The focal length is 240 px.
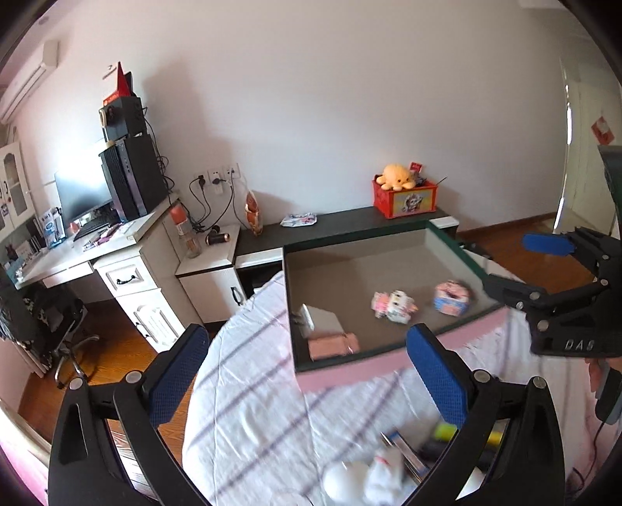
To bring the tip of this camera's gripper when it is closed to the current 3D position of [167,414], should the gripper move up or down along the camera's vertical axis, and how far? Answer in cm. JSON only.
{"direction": "down", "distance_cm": 2.2}

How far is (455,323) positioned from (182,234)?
111.2 cm

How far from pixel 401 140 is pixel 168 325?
5.271 feet

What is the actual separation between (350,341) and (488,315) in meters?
0.18

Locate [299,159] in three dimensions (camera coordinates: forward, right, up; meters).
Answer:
(1.214, -0.033, 0.519)

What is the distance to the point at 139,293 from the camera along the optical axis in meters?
0.86

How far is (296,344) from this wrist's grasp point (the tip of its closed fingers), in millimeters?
127

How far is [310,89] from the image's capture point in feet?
3.34

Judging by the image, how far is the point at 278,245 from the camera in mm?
1154

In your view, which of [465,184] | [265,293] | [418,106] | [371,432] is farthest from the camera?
[465,184]

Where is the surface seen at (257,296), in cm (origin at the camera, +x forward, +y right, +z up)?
(39.2, -8.0, -6.8)

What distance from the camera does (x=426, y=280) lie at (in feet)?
1.18

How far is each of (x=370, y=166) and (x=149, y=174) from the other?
1186mm

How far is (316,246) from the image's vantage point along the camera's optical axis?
0.41 metres

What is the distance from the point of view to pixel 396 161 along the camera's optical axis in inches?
50.38

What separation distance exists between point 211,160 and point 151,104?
515 millimetres

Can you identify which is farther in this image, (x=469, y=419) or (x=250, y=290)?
(x=250, y=290)

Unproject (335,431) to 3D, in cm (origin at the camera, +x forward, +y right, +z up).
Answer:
(19.6, 3.0, -17.9)

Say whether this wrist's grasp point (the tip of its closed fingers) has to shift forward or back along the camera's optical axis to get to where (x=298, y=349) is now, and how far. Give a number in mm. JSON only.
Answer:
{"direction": "forward", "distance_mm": 106}

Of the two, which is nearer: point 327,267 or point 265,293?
point 265,293

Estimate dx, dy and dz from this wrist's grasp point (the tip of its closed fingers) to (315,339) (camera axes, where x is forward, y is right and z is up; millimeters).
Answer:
(128, 11, -59)

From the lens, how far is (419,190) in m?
1.16

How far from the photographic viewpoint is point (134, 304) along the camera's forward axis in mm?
883

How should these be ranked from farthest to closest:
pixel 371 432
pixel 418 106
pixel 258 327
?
pixel 418 106
pixel 258 327
pixel 371 432

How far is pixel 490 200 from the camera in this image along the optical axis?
59.14 inches

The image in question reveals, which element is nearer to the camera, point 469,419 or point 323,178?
point 469,419

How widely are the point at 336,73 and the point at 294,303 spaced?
3.988ft
